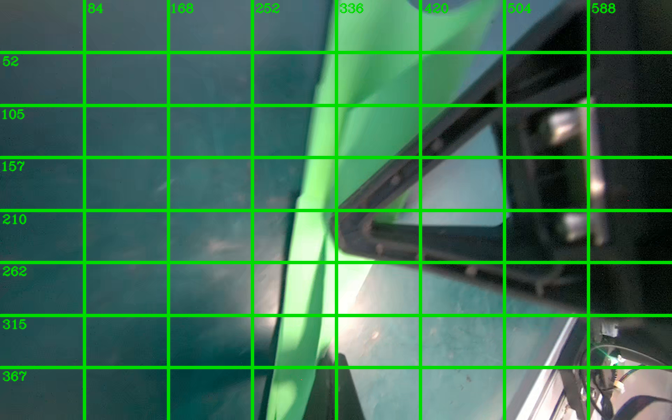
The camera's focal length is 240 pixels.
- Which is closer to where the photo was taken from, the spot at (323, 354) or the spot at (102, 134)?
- the spot at (102, 134)
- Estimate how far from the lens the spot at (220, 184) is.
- ~0.080 m
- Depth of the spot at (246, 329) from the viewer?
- ~0.084 m
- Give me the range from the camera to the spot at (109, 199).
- ~0.066 m
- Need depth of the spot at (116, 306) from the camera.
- ~0.067 m
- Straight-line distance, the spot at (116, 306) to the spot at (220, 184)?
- ~0.043 m
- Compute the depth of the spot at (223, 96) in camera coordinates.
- ~0.080 m
